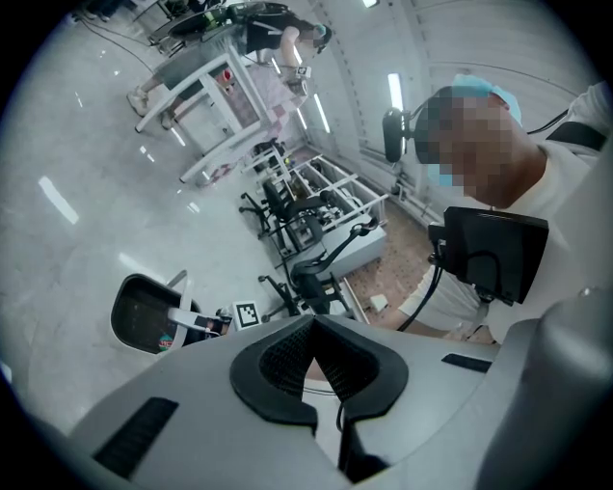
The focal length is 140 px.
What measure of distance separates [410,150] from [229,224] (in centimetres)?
299.9

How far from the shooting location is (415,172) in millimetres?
2144

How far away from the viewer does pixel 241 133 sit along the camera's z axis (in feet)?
2.378

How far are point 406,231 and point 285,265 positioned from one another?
2131 mm

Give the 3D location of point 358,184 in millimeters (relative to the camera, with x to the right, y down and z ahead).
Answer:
(960, -1128, 2518)

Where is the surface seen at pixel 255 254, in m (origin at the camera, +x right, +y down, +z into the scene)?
(-0.520, 0.095, 1.455)

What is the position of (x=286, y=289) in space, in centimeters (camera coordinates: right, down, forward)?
(-20.7, 46.9, 148.1)

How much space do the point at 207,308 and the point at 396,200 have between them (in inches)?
130.25

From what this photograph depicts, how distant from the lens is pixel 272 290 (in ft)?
4.487

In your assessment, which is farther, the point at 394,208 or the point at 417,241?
the point at 394,208

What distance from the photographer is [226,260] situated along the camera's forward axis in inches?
38.56

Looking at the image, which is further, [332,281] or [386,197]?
[386,197]

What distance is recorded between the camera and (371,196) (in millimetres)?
2272

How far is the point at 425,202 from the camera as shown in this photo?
2.243 metres

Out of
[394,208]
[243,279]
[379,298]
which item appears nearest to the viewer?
[243,279]

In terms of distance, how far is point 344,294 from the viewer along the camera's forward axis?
1.593 meters

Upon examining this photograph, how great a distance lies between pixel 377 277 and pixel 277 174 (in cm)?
348.6

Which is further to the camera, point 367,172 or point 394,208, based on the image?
point 367,172

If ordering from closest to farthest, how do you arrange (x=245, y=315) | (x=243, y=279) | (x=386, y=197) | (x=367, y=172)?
(x=245, y=315) < (x=243, y=279) < (x=386, y=197) < (x=367, y=172)

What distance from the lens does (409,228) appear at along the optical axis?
2.275m

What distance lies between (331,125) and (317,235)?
13.426 feet

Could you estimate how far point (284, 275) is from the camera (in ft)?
6.192

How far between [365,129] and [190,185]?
3682mm
